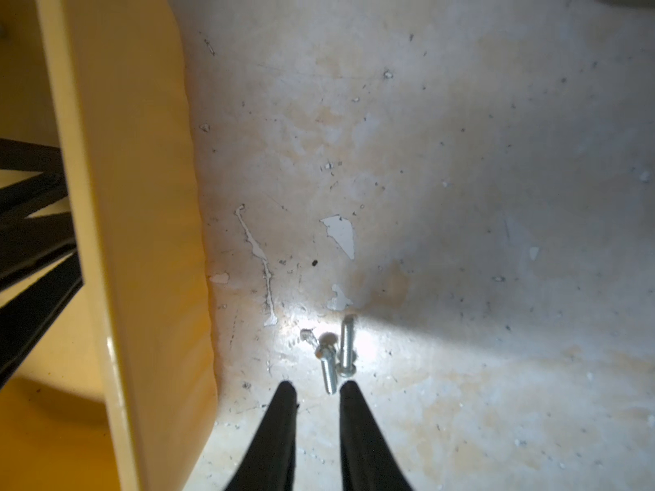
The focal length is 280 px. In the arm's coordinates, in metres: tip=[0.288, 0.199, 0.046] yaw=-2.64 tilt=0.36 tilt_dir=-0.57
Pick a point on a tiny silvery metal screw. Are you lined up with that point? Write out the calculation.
Tiny silvery metal screw: pixel (326, 353)
Where the gripper would land: (325, 344)
Offset right in the picture ≈ 0.000 m
Offset up in the picture ≈ -0.004 m
Picture right, in the arm's axes = (cos(yaw), sin(yaw)) = (cos(-2.64), sin(-2.64)) = (-0.877, -0.481)
Picture up, in the arm's axes = (-sin(yaw), cos(yaw)) = (0.481, -0.877)
Move = offset right · picture right + offset up · picture up = 0.000 · (-0.877, -0.481) + (-0.004) · (0.481, -0.877) = (-0.002, 0.004) m
New position = tip + move = (0.288, 0.199) + (-0.002, 0.004) = (0.286, 0.203) m
Distance to move = √((-0.002)² + 0.004²) = 0.004 m
Lined up (within 0.02 m)? 0.004 < 0.02, so yes
